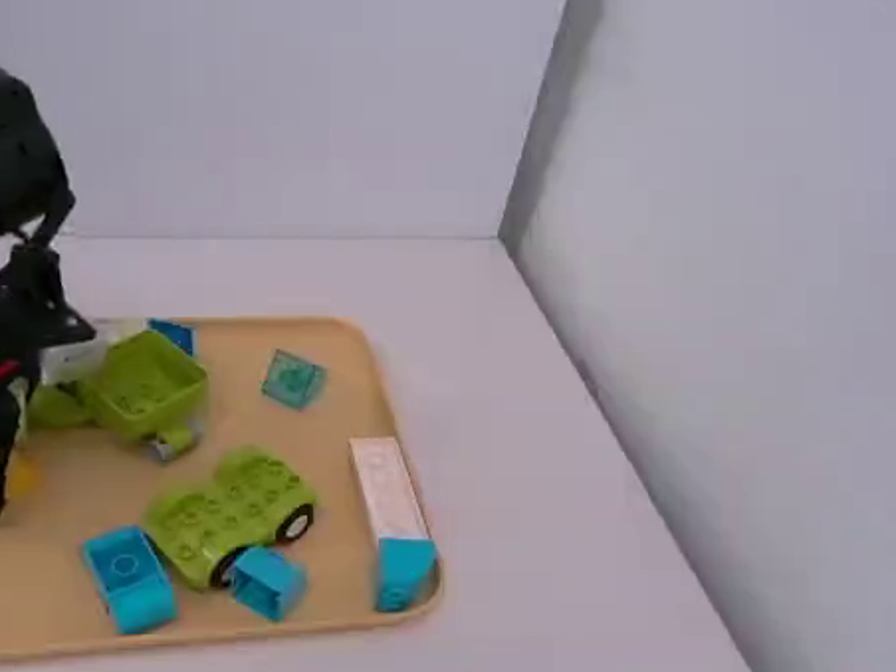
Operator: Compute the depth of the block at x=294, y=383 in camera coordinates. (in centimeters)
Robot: Approx. 54.0 cm
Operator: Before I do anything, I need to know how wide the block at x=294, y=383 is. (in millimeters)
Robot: Approx. 38 mm
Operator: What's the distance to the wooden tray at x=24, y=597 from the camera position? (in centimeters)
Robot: Approx. 41.5 cm
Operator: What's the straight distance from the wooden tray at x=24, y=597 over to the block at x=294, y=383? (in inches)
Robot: Approx. 8.9 in
